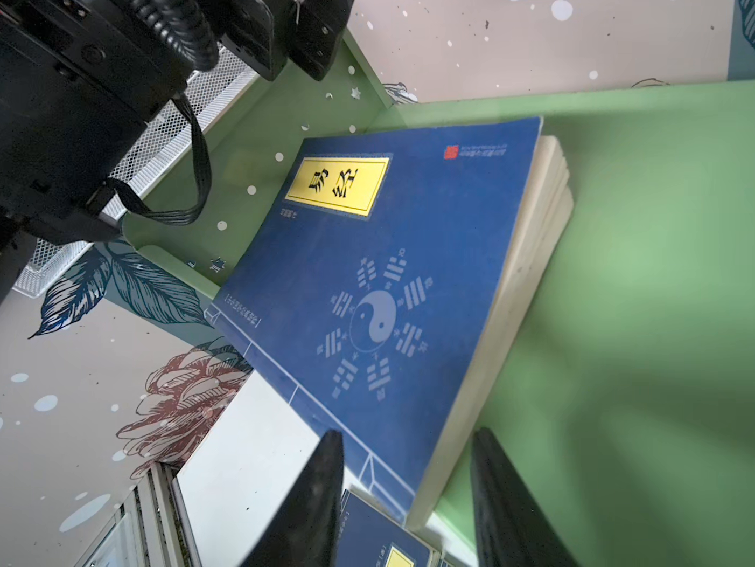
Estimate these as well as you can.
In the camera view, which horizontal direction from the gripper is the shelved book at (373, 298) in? Left
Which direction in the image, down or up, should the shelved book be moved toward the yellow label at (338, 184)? Up
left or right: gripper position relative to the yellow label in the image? Right
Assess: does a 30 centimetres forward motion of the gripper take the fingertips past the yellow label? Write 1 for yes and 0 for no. 1
